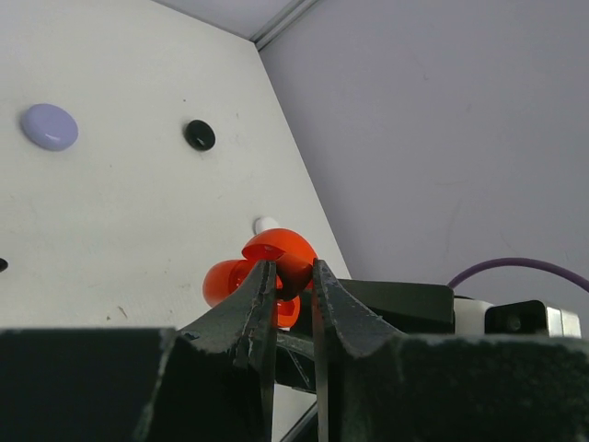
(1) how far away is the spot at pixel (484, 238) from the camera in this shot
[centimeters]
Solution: Its depth is about 66.3 centimeters.
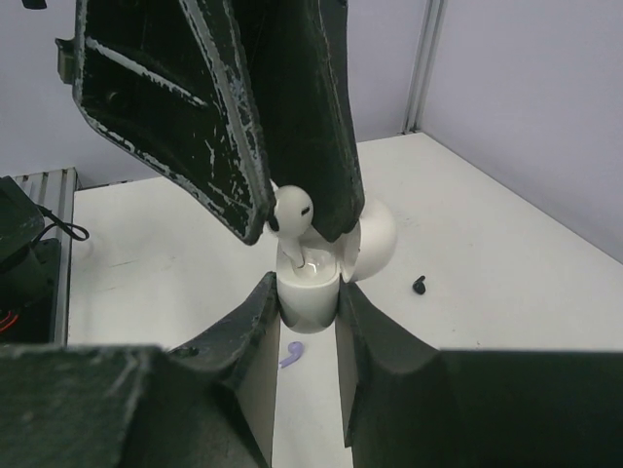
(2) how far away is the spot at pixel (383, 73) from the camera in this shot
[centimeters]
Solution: Its depth is about 81.5 centimeters.
